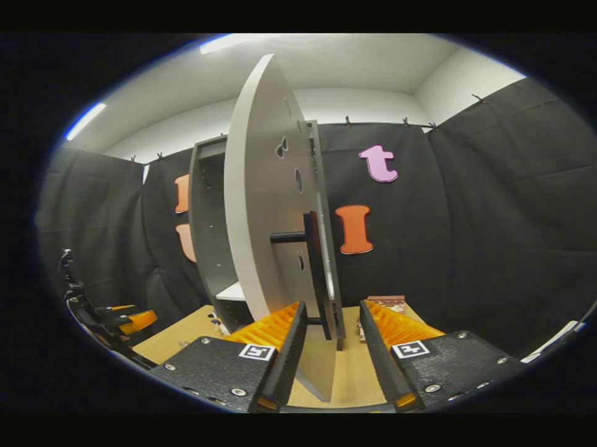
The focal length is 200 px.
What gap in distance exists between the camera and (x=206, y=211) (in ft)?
2.127

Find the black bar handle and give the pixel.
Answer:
[316, 273]

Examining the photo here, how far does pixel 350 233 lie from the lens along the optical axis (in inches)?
40.89

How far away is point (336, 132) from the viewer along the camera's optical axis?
1.066 metres

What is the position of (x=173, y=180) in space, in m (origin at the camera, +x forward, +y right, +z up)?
(1.174, -0.897, 0.340)

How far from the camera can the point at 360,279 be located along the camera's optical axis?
1026mm

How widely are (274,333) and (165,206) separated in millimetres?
1438

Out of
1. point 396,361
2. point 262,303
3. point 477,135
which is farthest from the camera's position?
point 477,135

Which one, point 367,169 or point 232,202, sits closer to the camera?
point 232,202

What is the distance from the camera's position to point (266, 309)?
12.7 cm

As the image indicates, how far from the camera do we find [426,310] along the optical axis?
3.039ft

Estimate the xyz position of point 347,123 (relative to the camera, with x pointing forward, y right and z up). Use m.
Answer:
(1.064, 0.284, 0.711)

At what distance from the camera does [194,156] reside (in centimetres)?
56.8

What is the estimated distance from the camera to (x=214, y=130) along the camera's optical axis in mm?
1596

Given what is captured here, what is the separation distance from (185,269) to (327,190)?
3.640ft

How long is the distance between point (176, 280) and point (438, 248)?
173.5cm

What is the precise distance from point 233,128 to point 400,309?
868 millimetres

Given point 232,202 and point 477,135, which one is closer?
point 232,202
